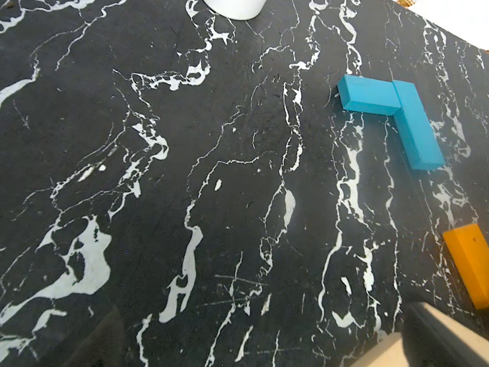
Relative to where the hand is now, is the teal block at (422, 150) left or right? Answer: I'd say right.
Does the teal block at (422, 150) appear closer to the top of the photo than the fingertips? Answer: Yes.
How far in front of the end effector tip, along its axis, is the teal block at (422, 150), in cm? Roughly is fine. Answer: 17 cm or so.
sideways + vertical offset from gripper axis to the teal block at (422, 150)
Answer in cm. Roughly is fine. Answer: Shift 14 cm right and 3 cm down.
